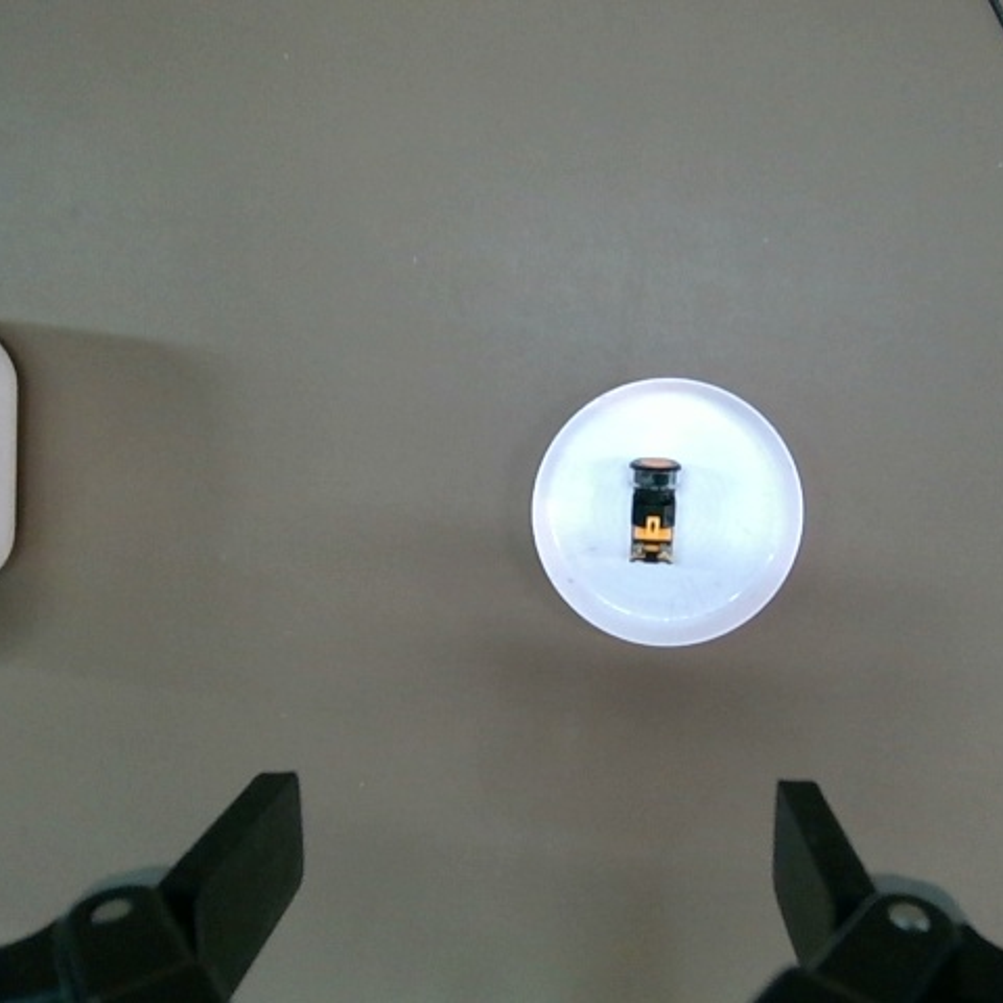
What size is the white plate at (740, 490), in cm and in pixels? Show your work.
Physical size ≈ 18.5 cm
Edge pixels: (533, 511), (801, 511)
Size in pixels = 801 − 533 = 268 px
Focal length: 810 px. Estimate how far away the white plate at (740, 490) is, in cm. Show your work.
Distance from the camera = focal length × physical size ÷ size in pixels = 810 × 18.5 ÷ 268 = 55.9 cm
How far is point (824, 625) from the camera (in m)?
0.578
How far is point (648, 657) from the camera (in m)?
0.589
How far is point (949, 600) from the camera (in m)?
0.570
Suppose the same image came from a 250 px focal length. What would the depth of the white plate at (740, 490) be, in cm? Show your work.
Distance from the camera = focal length × physical size ÷ size in pixels = 250 × 18.5 ÷ 268 = 17.3 cm
